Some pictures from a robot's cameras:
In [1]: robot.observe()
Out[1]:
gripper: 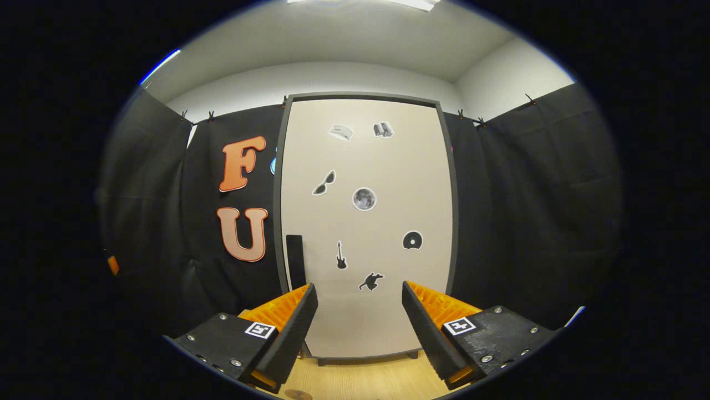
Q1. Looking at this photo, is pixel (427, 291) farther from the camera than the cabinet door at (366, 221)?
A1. No

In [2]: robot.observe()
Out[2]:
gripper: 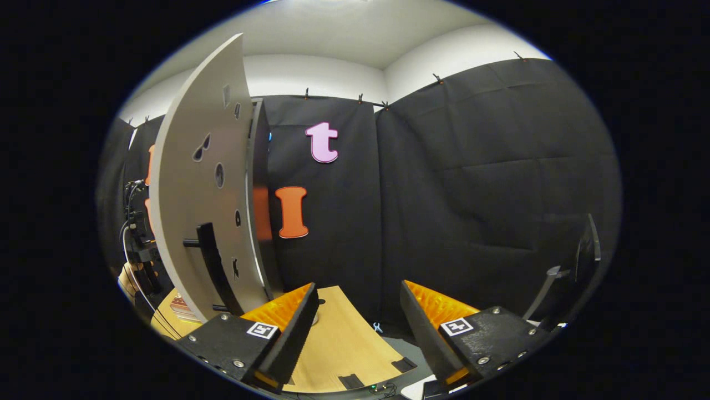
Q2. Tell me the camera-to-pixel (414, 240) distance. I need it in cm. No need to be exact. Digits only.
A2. 38

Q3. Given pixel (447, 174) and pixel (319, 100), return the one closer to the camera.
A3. pixel (447, 174)

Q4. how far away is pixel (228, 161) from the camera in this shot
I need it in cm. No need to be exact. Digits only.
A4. 11

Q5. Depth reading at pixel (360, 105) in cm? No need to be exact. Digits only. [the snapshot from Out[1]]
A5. 36

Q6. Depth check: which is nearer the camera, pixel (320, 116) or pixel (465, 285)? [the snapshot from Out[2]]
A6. pixel (465, 285)

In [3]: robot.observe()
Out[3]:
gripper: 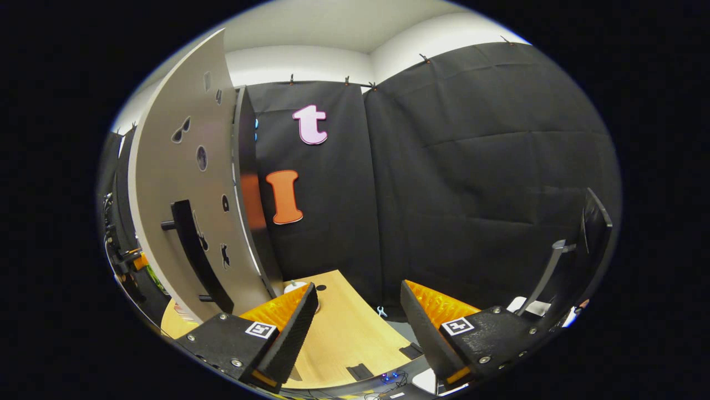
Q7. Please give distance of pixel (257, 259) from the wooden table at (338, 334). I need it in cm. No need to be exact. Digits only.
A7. 16

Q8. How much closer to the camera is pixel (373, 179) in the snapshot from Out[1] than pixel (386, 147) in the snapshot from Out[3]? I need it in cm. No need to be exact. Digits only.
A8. 6

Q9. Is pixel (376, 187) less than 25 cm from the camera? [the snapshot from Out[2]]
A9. No

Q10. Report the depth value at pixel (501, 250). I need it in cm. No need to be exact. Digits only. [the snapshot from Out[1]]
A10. 83

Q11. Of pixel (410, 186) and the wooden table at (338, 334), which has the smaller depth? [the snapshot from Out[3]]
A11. wooden table at (338, 334)

